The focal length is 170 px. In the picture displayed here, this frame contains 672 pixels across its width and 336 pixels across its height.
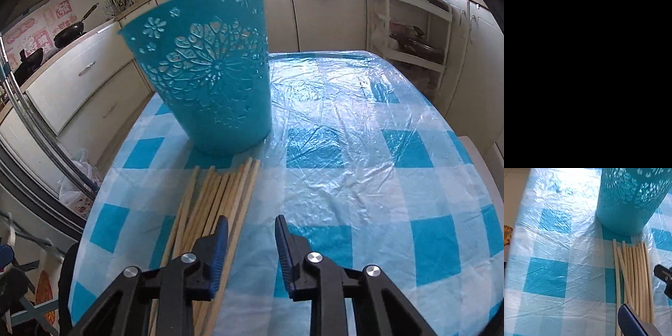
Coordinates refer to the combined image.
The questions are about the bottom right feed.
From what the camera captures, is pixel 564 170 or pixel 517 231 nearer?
pixel 517 231

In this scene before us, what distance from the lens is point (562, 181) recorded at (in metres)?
0.355

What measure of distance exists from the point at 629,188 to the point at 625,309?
7.34 inches

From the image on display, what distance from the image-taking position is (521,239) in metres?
0.241

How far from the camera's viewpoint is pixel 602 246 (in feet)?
0.882

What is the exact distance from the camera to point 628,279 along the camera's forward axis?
23.9 centimetres

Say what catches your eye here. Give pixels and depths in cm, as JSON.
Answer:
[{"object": "blue-and-white checked table", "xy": [549, 248], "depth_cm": 24.2}, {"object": "upright teal perforated basket", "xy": [636, 181], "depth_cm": 22.5}]

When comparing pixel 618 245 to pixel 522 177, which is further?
pixel 522 177

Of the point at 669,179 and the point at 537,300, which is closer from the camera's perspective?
the point at 537,300

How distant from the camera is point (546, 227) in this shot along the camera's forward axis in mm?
265

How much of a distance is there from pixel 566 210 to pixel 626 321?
0.239 metres

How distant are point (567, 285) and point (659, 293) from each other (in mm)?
139

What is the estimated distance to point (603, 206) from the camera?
0.287 meters

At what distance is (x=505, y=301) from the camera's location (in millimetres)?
178

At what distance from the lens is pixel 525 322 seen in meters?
0.170

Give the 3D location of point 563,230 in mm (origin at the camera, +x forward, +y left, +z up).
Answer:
(270, 38, 34)

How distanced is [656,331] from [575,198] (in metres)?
0.292

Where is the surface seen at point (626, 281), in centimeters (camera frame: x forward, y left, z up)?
(23.4, -5.5, -4.0)
